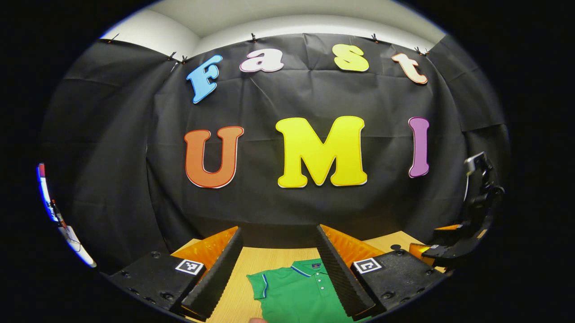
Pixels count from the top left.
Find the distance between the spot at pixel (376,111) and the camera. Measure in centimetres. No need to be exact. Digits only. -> 47
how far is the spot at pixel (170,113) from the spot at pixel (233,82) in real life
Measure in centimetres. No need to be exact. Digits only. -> 39
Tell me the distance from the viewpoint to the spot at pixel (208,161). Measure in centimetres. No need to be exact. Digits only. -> 52
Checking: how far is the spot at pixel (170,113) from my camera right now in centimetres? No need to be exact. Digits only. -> 51
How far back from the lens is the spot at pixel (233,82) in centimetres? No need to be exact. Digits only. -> 51
